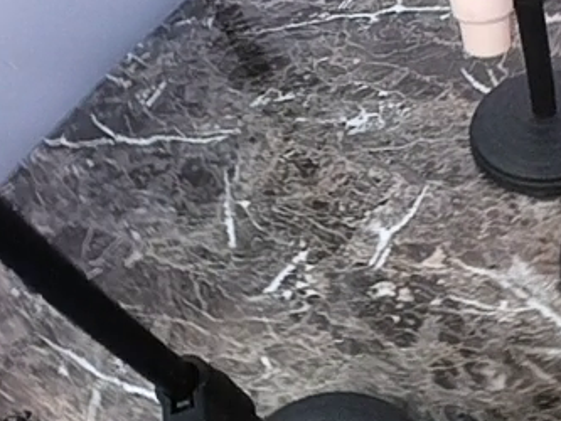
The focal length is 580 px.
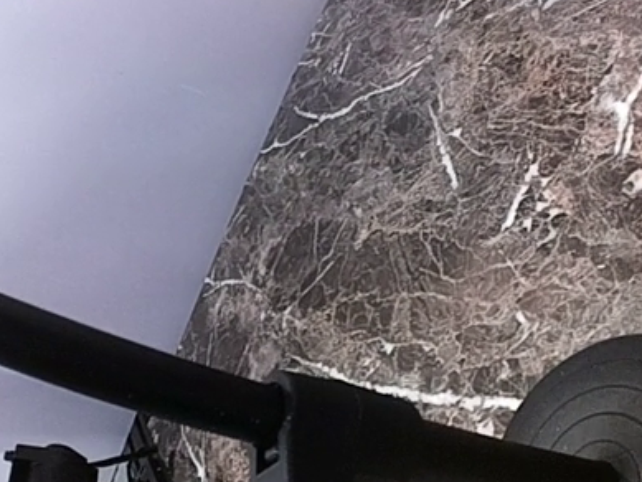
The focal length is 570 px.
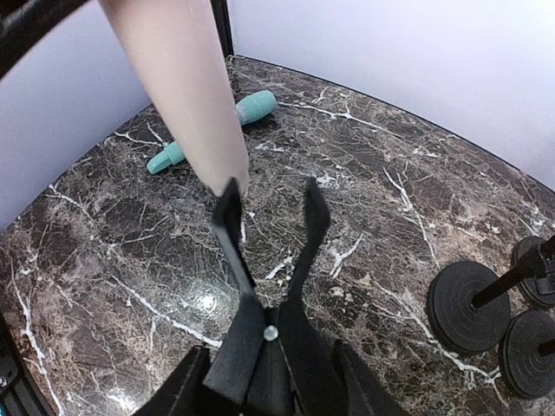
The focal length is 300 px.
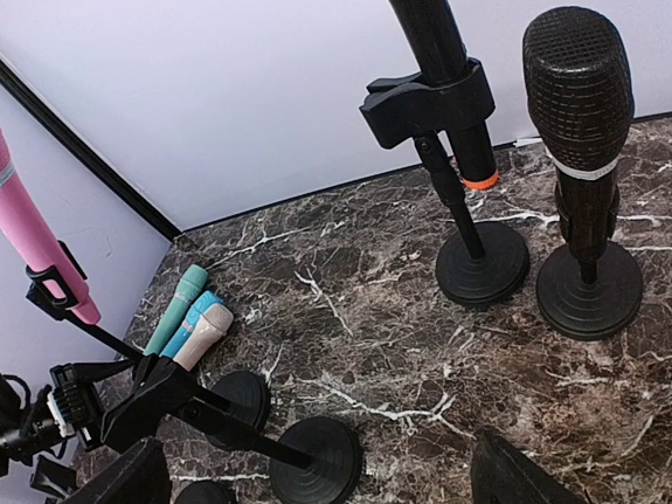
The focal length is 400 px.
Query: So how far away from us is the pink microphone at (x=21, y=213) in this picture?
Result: 0.234 meters
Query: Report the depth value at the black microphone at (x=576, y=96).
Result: 0.110 meters
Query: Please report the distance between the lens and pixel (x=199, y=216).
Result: 0.913 meters
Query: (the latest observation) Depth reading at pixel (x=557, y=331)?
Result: 0.337 meters
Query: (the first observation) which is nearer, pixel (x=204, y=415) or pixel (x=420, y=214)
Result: Pixel (x=204, y=415)
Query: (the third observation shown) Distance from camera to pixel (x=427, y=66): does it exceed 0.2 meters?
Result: Yes
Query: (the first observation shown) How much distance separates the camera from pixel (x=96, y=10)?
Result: 0.722 meters
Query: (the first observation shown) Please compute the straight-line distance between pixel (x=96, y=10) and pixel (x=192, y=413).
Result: 0.688 meters
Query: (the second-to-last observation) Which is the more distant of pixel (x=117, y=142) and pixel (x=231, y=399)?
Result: Pixel (x=117, y=142)
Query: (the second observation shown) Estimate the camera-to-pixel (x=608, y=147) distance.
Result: 0.239 meters
